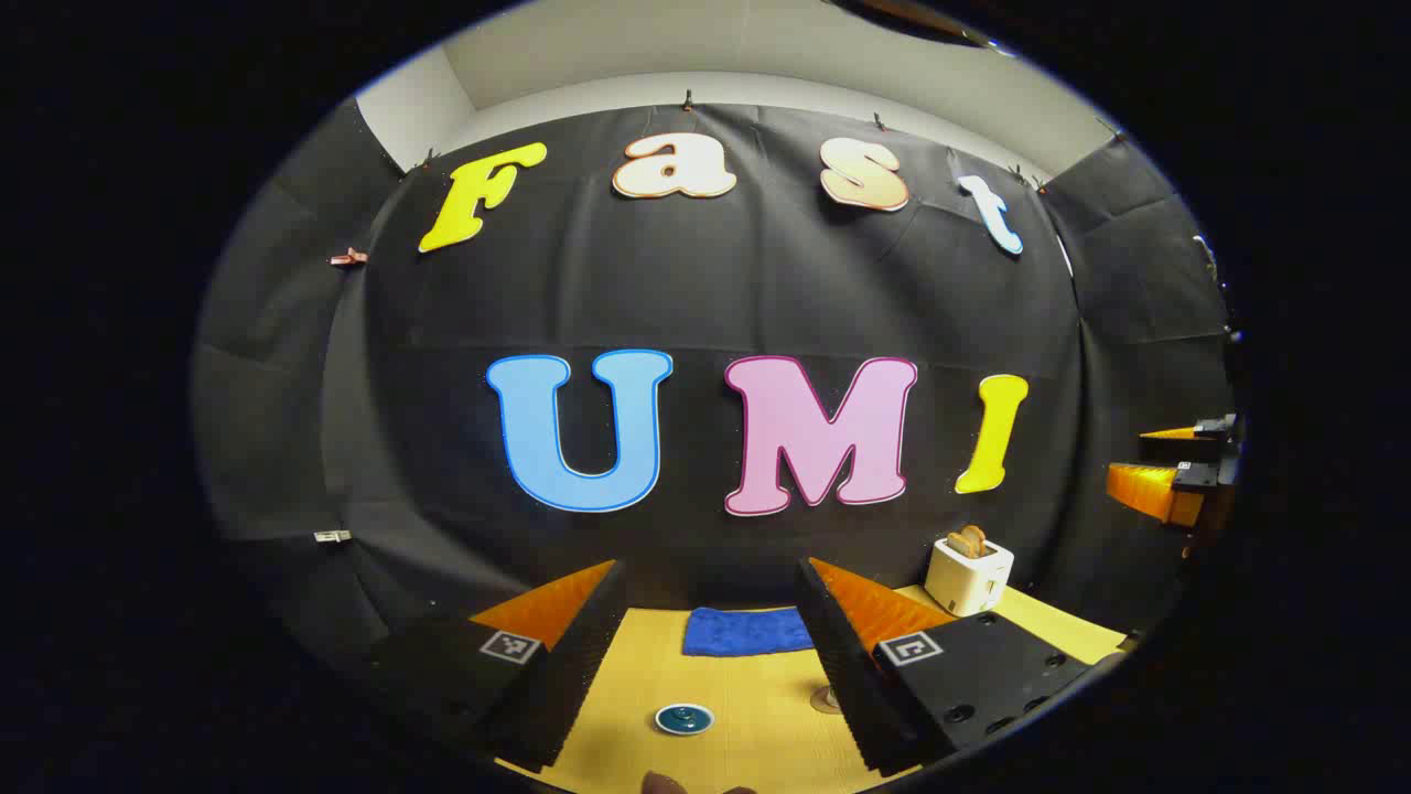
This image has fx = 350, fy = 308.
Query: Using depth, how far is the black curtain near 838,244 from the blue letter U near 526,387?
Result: roughly 63.8 centimeters
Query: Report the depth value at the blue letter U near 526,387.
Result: roughly 54.1 centimeters
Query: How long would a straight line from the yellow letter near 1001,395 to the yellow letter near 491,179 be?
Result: roughly 126.2 centimeters
